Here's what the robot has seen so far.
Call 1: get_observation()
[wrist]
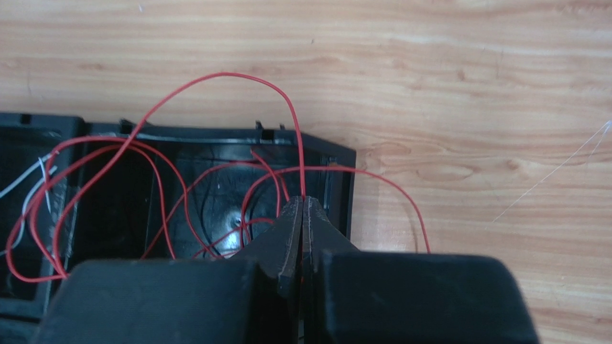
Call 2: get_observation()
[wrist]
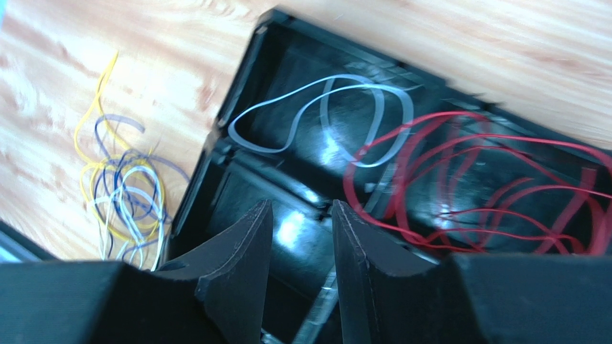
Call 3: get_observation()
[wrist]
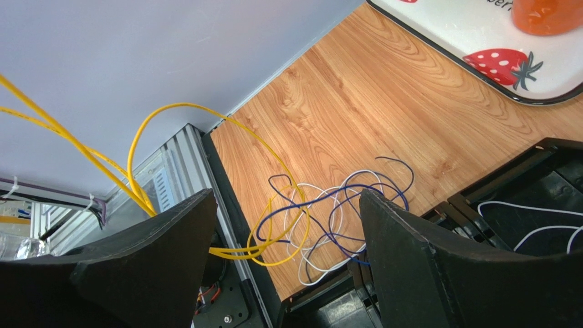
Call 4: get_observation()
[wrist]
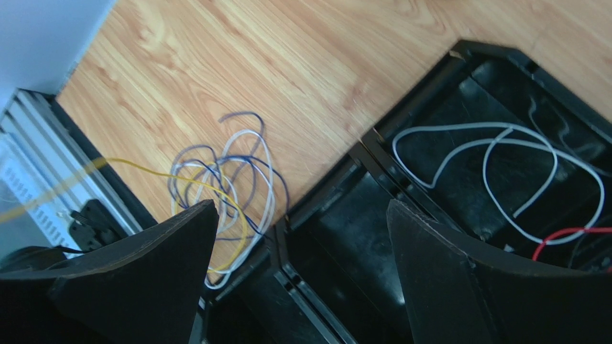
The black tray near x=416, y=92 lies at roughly 10.6 inches from the camera.
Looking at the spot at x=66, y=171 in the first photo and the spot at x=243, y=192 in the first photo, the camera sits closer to the spot at x=66, y=171 in the first photo.
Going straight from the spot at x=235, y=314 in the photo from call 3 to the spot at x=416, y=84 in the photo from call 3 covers 17.0 inches.
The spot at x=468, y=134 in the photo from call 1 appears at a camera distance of 9.8 inches.
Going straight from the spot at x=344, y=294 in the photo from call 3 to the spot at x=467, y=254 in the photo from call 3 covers 13.5 inches.
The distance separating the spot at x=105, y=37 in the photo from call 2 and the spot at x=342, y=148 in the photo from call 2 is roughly 12.4 inches.
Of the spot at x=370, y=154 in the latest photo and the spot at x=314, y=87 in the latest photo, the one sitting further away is the spot at x=314, y=87 in the latest photo.
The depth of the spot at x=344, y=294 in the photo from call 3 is 14.7 inches.
